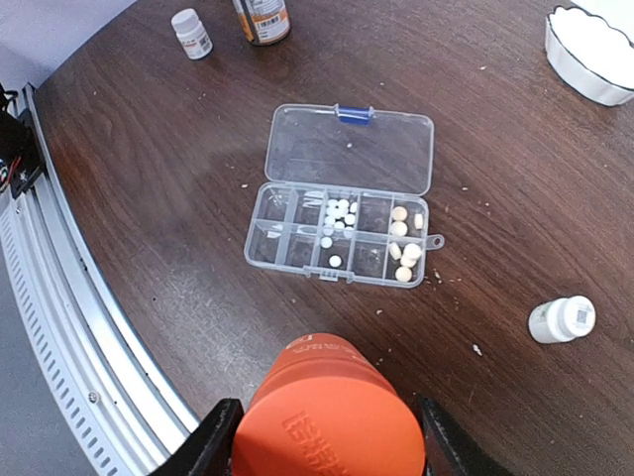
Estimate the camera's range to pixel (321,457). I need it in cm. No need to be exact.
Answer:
7 cm
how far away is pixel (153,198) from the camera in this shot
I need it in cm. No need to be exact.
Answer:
29 cm
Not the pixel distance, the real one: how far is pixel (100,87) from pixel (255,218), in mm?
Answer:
347 mm
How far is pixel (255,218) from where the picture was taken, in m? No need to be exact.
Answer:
0.25 m
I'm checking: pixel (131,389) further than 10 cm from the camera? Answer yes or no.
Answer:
Yes
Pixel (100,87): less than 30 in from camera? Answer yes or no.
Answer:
Yes
